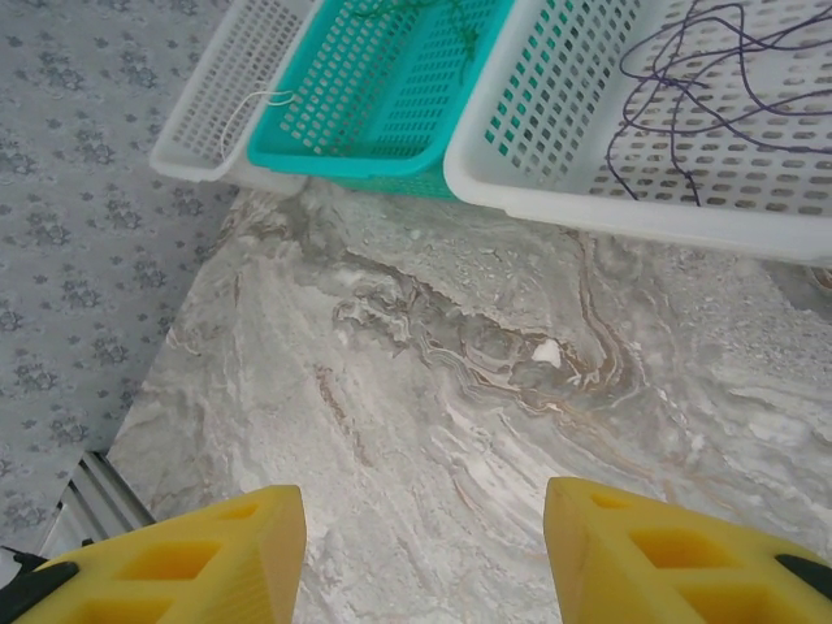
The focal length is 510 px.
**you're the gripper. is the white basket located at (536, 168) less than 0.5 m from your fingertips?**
Yes.

